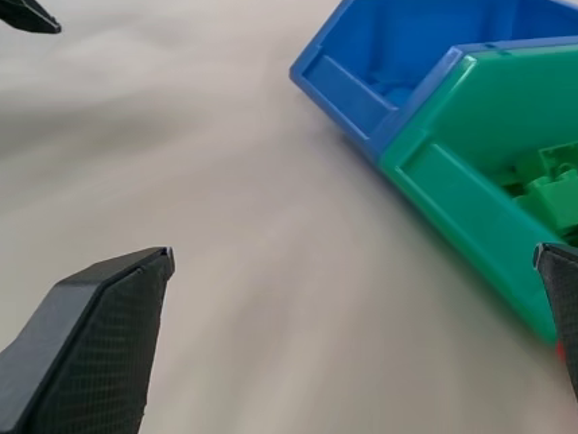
Operator: Measure the straight-line distance from the spot at pixel (146, 197) to the spot at pixel (433, 433). Answer in cm.
Robot: 17.2
Operator: Now find how far the spot at pixel (93, 130) is from the spot at pixel (518, 170). Answer in cm.
Robot: 23.9
Operator: Q: distance between the spot at pixel (446, 351) and the spot at pixel (22, 351)? Answer in cm.
Robot: 15.6
Operator: Please tell me the depth of the spot at pixel (446, 351) as seen from the camera. Answer in cm.
Robot: 18.8
Operator: How far back from the lens is the spot at pixel (22, 351)? Answer in cm.
Robot: 6.4
Operator: Is the spot at pixel (146, 197) more than 33 centimetres from where the picture was taken? Return a boolean.
Robot: False
Operator: What depth would a depth sensor at the camera report for the spot at pixel (93, 130)? Answer in cm.
Robot: 31.9
Operator: Find the distance between the spot at pixel (480, 62) and the camera. Answer in cm.
Robot: 22.4
